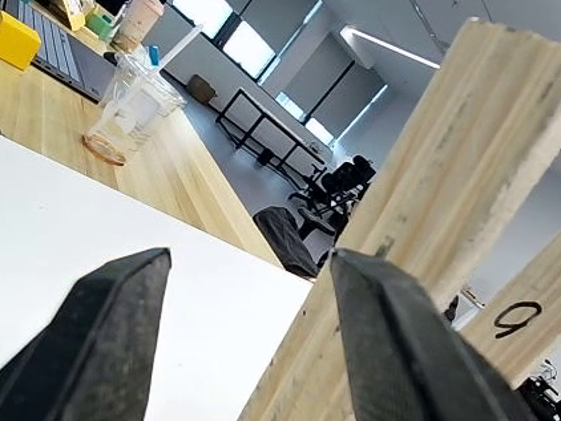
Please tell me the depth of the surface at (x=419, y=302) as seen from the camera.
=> about 2.8 inches
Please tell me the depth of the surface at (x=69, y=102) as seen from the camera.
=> about 22.4 inches
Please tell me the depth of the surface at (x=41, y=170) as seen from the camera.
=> about 13.6 inches
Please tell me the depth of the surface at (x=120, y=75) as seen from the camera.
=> about 20.3 inches
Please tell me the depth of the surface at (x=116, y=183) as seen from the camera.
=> about 19.0 inches
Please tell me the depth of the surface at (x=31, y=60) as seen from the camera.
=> about 21.3 inches
